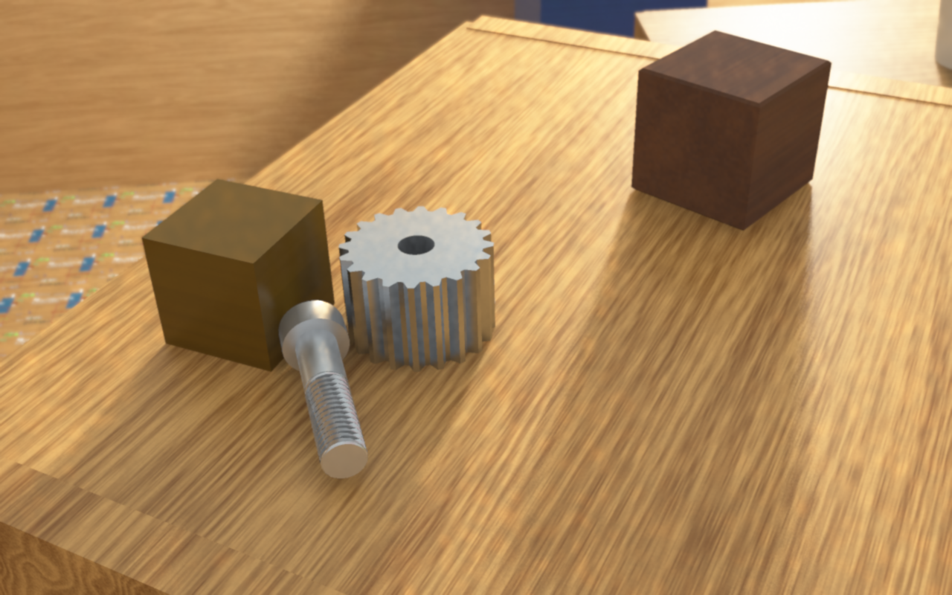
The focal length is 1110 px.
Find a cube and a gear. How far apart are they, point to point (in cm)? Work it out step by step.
Cube: pixel (237, 269), depth ≈ 24.7 cm
Gear: pixel (419, 288), depth ≈ 24.8 cm
Offset across the image ≈ 4.0 cm
Depth offset = 24.8 - 24.7 = 0.1 cm
Distance = sqrt(offset across the image^2 + depth offset^2) = sqrt(4.0^2 + 0.1^2) = 4.0 cm
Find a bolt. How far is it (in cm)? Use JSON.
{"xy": [325, 384], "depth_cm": 23.6}
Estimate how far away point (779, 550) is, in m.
0.21
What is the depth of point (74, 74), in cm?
285.5
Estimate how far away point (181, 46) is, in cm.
284.2
